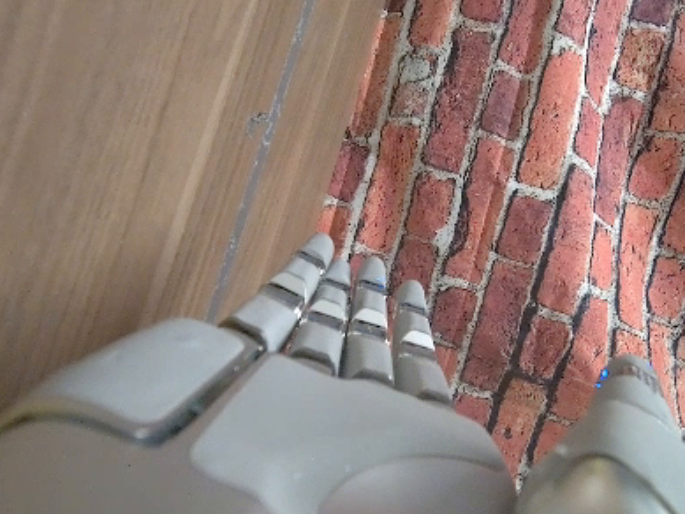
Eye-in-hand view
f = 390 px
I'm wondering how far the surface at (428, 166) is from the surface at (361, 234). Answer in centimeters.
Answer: Roughly 13.5 centimeters.
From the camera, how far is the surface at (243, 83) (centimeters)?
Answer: Close to 26.3 centimeters.
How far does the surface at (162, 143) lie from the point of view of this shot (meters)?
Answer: About 0.204 meters.
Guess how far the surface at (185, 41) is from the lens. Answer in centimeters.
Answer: About 20.0 centimeters from the camera.
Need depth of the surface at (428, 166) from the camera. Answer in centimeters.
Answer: Roughly 55.9 centimeters.
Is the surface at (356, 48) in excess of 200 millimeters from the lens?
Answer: Yes
